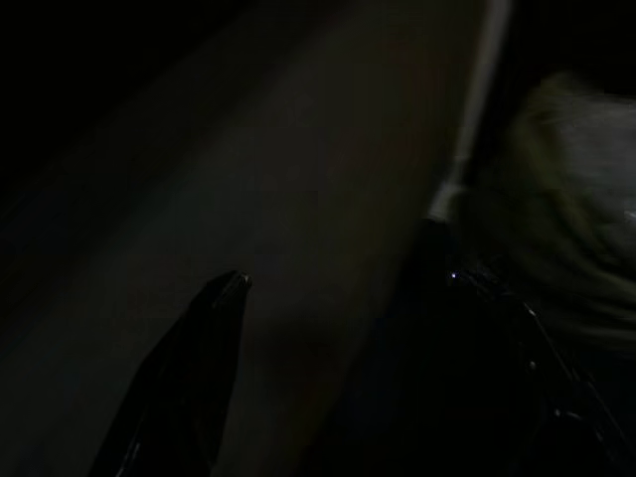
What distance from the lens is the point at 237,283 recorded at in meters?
0.104

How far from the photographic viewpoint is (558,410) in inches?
2.54

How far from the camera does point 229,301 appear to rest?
97 mm

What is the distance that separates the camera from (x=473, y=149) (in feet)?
2.996
